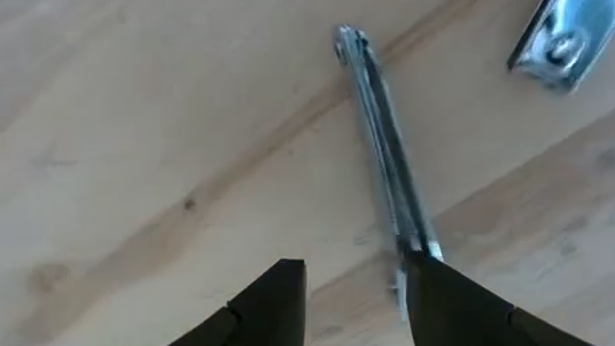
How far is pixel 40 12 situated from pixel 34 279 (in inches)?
3.85

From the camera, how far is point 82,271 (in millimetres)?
159

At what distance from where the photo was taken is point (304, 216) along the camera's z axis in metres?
0.142

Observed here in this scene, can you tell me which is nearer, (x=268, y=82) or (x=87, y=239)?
(x=268, y=82)

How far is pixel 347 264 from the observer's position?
5.79 inches

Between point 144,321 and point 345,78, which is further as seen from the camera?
point 144,321

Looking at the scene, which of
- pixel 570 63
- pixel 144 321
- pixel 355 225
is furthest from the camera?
pixel 144 321

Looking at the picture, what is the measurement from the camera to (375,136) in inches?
4.91

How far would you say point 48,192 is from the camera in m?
0.147

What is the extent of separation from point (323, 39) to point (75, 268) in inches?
4.77

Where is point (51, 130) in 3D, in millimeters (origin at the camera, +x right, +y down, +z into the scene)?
(-80, -13, 138)

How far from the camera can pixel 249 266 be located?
0.152 m

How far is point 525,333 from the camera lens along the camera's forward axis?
0.063m

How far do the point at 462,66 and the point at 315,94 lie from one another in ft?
0.136

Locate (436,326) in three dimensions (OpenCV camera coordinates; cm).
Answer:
(2.5, 3.0, 8.3)

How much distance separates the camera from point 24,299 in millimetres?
167

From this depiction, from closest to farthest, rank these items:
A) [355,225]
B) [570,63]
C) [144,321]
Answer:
[570,63] → [355,225] → [144,321]

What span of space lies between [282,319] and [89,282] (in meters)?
0.120

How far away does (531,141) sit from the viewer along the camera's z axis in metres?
0.125

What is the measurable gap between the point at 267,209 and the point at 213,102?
0.125 ft

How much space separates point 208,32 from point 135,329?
0.117 meters

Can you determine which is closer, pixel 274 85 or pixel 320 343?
pixel 274 85

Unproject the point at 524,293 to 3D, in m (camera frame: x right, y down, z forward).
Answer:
(0.075, 0.041, 0.146)
